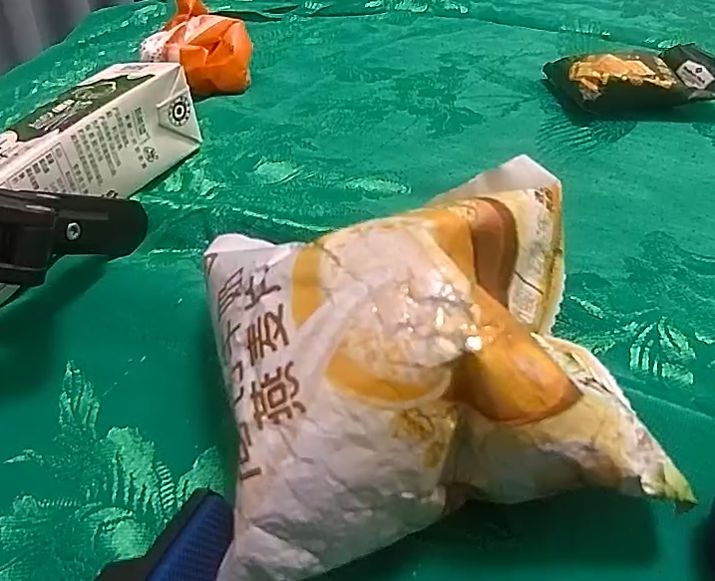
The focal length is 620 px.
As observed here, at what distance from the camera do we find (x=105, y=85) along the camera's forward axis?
0.221 metres

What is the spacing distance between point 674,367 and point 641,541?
4.7 centimetres

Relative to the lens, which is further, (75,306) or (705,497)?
(75,306)

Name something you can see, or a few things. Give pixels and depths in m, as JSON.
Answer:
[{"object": "crumpled yellow-white snack bag", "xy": [408, 397], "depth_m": 0.091}]

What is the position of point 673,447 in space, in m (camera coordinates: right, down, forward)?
(0.064, 0.032, 0.111)

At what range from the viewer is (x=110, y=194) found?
213mm

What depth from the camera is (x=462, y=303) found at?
0.097 metres

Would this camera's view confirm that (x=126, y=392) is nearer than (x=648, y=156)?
Yes

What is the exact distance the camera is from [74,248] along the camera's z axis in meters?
0.172

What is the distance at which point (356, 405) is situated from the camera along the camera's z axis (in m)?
0.091

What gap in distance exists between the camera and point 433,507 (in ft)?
0.311

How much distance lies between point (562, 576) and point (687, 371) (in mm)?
60

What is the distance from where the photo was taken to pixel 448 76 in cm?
28.0

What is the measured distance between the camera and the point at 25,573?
0.360ft

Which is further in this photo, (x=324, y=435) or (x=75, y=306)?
(x=75, y=306)

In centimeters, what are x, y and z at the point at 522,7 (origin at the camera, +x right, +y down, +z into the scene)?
(10.0, -18.8, 36.2)

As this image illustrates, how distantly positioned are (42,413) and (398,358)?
107 mm

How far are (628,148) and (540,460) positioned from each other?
163mm
